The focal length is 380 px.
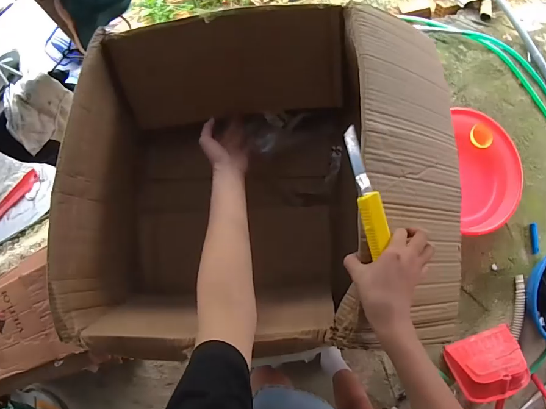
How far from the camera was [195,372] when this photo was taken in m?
0.291

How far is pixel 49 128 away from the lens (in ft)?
2.886

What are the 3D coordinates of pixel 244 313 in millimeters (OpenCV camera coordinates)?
(-31, 117, 388)

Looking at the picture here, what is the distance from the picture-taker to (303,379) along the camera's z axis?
1.195 meters

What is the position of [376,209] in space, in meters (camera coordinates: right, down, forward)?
(0.122, 0.006, 0.431)

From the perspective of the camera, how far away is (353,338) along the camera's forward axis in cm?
45.3

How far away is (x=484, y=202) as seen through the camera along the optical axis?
50.34 inches

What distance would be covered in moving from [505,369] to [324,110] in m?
1.039

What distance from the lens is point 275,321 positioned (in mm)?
507

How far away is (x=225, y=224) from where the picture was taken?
48.2 centimetres

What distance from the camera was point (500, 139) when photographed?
3.936ft

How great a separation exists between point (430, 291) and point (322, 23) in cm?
44.6

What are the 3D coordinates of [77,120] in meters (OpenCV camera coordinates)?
(-0.317, -0.140, 0.541)

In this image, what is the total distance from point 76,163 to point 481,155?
4.368 feet

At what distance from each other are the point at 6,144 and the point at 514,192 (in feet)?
5.561

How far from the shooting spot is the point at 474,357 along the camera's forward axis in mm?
1113
